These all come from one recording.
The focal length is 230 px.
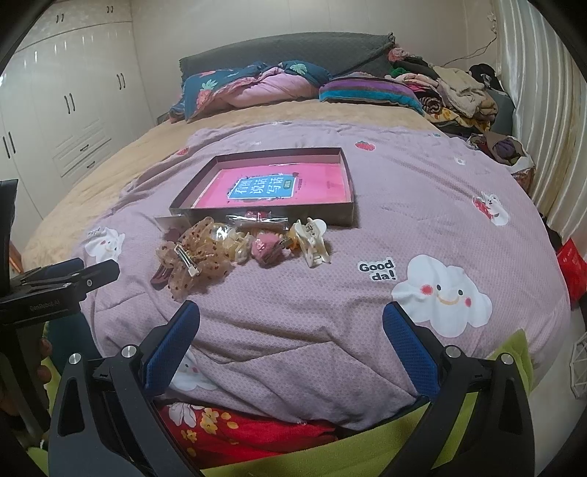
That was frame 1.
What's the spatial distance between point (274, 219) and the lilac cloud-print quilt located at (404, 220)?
around 19.9 centimetres

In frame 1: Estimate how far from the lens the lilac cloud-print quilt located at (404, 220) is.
around 31.9 centimetres

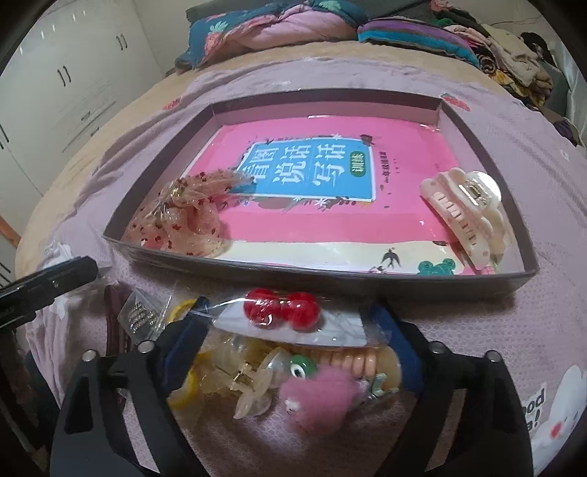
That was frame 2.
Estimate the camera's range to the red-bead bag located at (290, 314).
around 9.5 centimetres

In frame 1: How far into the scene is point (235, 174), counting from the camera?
around 49.1 centimetres

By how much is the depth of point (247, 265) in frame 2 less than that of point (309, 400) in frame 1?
10.4 centimetres

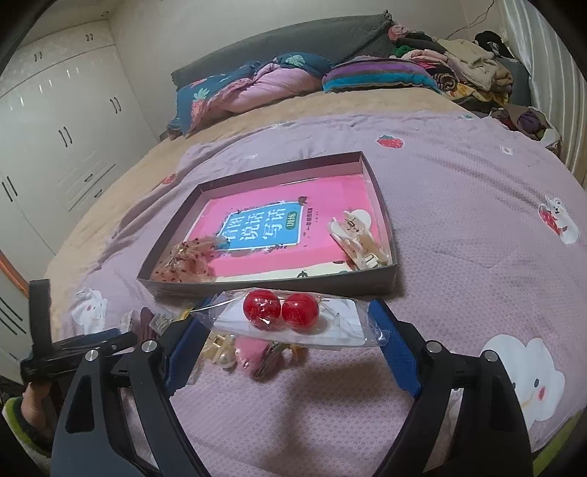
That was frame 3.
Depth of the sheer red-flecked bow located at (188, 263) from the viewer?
around 25.2 centimetres

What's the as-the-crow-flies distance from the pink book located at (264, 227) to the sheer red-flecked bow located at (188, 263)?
around 11.1 centimetres

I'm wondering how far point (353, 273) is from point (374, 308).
around 8.3 centimetres

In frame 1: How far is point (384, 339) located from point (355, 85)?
around 133.6 centimetres

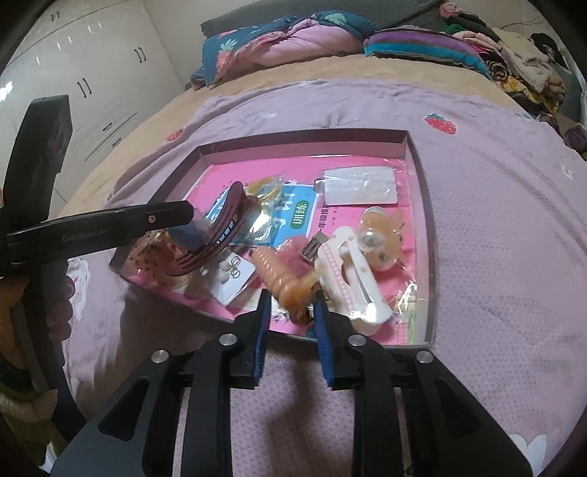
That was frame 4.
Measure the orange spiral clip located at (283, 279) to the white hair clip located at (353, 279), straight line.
around 4.3 centimetres

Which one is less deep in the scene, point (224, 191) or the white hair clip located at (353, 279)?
the white hair clip located at (353, 279)

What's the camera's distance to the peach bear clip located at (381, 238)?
around 13.6 centimetres

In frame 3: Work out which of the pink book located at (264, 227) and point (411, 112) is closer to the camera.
the pink book located at (264, 227)

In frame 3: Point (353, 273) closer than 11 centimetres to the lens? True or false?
false

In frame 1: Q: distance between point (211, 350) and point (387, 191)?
around 38.0 centimetres

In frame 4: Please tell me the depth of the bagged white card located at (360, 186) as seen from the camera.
around 20.4 centimetres

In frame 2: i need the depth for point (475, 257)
around 10.7 centimetres

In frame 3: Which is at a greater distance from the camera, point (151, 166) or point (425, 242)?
point (151, 166)

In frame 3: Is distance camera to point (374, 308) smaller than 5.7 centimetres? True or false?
false

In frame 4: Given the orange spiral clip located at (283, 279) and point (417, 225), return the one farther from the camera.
point (417, 225)

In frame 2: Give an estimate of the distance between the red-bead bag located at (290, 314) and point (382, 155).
around 16.3 centimetres

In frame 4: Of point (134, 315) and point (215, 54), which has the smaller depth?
point (134, 315)

